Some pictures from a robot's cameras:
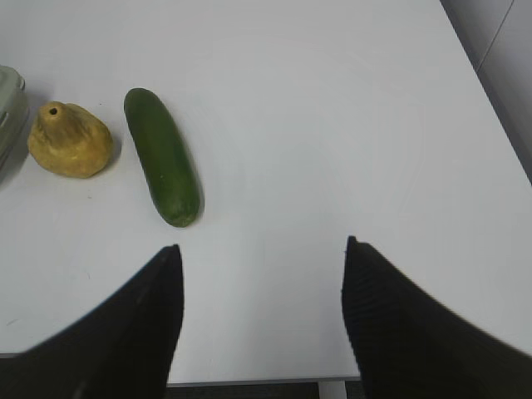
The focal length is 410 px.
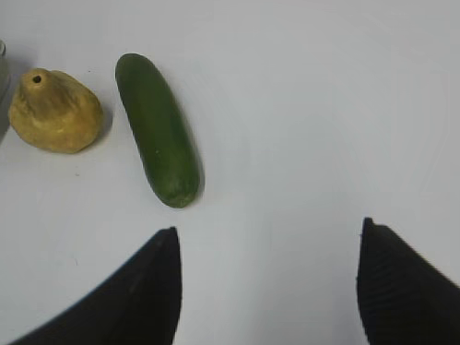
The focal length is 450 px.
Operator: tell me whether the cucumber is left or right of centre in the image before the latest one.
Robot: left
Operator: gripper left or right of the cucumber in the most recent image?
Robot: right
